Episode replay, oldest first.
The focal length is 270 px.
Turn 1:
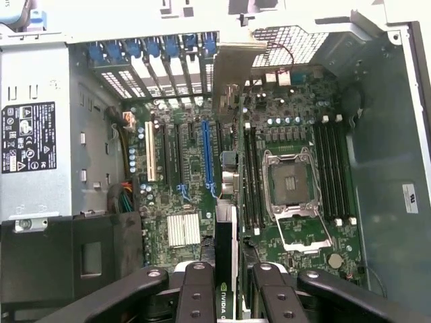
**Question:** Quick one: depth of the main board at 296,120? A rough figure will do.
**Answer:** 15 inches

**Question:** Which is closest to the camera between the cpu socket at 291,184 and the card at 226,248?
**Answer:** the card

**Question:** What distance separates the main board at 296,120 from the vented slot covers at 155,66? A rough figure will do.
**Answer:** 8 inches

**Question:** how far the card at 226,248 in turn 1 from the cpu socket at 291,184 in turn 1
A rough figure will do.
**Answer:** 11 inches

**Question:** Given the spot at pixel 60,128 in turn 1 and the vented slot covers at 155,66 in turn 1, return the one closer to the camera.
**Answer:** the spot at pixel 60,128 in turn 1

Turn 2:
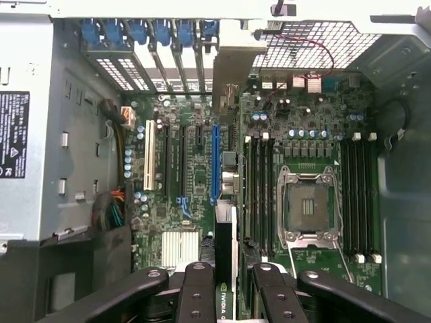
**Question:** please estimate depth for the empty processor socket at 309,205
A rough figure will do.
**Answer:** 13 inches

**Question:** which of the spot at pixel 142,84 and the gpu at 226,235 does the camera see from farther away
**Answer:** the spot at pixel 142,84

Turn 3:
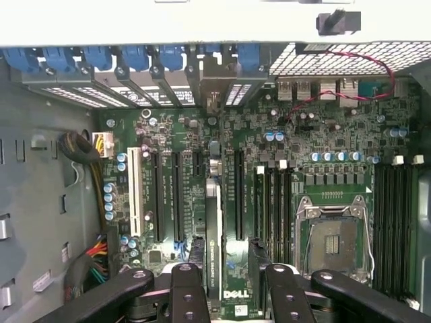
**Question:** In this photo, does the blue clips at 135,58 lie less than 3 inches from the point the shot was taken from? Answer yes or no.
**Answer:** no

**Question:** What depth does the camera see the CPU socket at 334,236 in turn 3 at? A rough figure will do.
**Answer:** 11 inches

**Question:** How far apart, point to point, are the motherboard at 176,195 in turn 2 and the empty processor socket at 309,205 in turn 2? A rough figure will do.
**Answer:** 7 inches

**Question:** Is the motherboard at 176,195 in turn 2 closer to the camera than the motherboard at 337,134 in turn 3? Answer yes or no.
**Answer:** no

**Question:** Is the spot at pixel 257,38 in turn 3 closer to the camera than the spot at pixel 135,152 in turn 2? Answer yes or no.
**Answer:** yes

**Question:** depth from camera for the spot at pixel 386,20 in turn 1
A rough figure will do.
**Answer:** 10 inches

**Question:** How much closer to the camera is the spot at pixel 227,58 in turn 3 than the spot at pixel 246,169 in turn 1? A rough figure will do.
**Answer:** 9 inches

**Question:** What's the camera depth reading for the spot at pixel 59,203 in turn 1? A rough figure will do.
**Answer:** 9 inches

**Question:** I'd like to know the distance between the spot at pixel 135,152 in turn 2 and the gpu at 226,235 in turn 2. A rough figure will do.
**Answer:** 9 inches

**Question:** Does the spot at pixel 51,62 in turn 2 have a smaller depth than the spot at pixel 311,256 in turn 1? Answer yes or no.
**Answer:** yes

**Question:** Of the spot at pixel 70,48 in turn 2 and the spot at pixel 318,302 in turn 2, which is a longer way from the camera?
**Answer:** the spot at pixel 70,48 in turn 2

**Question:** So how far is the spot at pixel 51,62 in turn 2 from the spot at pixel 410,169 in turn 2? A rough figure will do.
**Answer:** 14 inches

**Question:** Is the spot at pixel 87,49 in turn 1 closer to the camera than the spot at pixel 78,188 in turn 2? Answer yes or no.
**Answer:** no

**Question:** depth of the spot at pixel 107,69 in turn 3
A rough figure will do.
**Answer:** 6 inches

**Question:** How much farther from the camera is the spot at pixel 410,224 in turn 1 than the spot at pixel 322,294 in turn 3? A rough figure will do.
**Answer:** 7 inches

